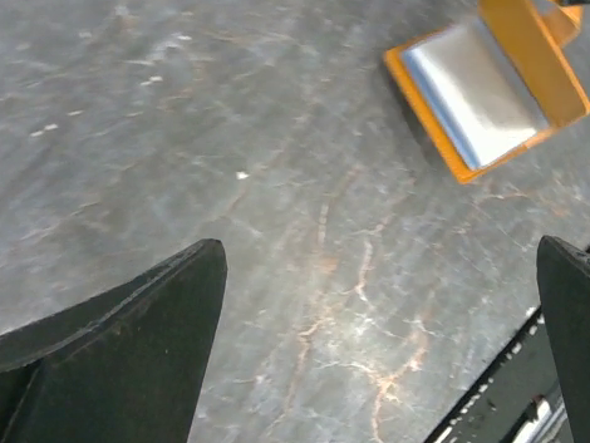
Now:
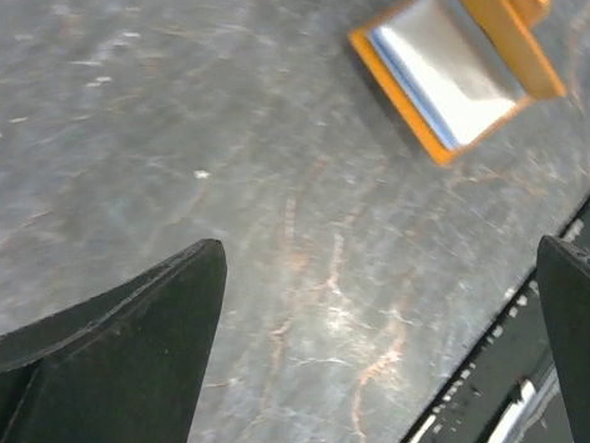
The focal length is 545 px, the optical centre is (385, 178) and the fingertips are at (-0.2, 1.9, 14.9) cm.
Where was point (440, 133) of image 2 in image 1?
[464, 153]
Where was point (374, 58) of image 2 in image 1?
[406, 77]
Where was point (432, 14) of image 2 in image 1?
[465, 38]
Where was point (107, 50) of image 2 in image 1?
[161, 51]
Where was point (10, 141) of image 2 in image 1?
[67, 132]
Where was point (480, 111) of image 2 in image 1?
[502, 135]
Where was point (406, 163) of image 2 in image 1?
[435, 177]
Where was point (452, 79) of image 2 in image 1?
[478, 103]
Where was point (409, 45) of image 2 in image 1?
[439, 68]
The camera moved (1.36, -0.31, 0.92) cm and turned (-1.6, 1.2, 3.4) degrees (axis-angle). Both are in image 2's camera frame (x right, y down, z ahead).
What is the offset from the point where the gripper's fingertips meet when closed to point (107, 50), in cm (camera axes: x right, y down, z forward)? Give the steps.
Same point in image 1: (161, 51)
Lens distortion: small
Corrected for the turn = (161, 51) rotated by (1.6, -1.2, -3.4) degrees = (138, 48)
Disparity in x = 138 − 107 = 31 px
Pixels from centre = 138 − 385 = -247 px
Depth = (focal length × move right − pixels from centre × move ahead) / disparity = (545 × 1.36 − (-247) × 0.92) / 31 = (741.2 − (-227.24)) / 31 = 968.44 / 31 = 31.2 cm
Right of the camera ≈ -16.1 cm
Down from the camera ≈ -7.4 cm
Offset = (right, down, depth) − fingertips = (-16.1, -7.4, 31.2) − (-0.2, 1.9, 14.9) = (-15.9, -9.3, 16.3) cm
Between the fingers? no
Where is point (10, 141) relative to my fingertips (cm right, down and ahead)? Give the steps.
Same point in image 1: (67, 132)
Lens distortion: small
Corrected for the turn = (67, 132) rotated by (1.6, -1.2, -3.4) degrees = (48, 136)
Disparity in x = 48 − 10 = 38 px
Pixels from centre = 48 − 385 = -337 px
Depth = (focal length × move right − pixels from centre × move ahead) / disparity = (545 × 1.36 − (-337) × 0.92) / 38 = (741.2 − (-310.04)) / 38 = 1051.24 / 38 = 27.7 cm
Right of the camera ≈ -19.3 cm
Down from the camera ≈ -1.9 cm
Offset = (right, down, depth) − fingertips = (-19.3, -1.9, 27.7) − (-0.2, 1.9, 14.9) = (-19.1, -3.8, 12.8) cm
Between the fingers? no
